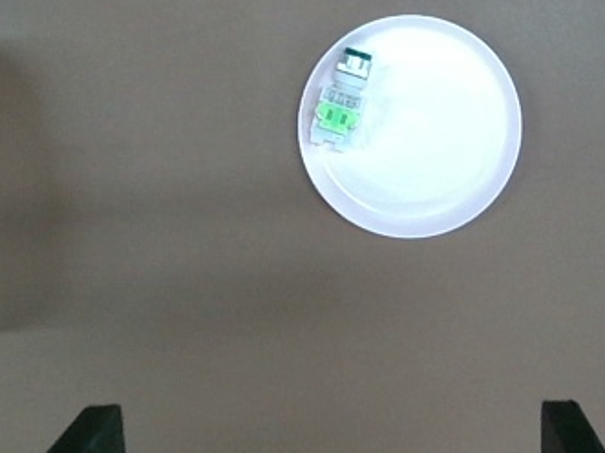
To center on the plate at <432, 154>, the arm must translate right.
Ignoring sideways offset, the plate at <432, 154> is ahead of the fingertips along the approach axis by 441 millimetres.
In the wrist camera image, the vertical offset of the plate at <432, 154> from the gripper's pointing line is 12 millimetres up.
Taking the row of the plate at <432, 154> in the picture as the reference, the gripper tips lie below it.
